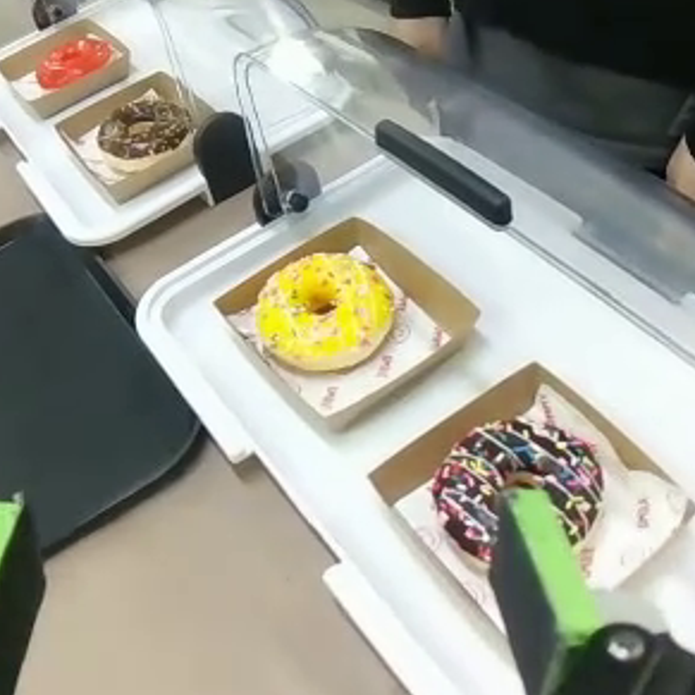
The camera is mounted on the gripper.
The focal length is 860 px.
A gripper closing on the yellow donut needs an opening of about 0.09 m.
